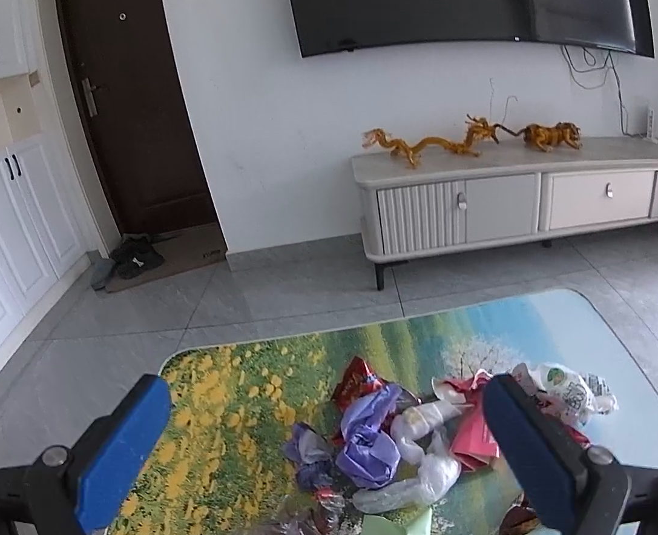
camera depth of the point at (161,218) = 219.8 centimetres
the point at (535,382) depth estimate = 28.4 centimetres
the point at (144,507) distance to camera = 28.0 centimetres
estimated depth of the point at (427,134) = 129.7 centimetres
direct distance the point at (161,218)–the point at (625,295) = 246.4 centimetres
the point at (258,95) depth estimate = 125.5 centimetres
true distance the point at (427,134) to the point at (574,212) = 63.6 centimetres
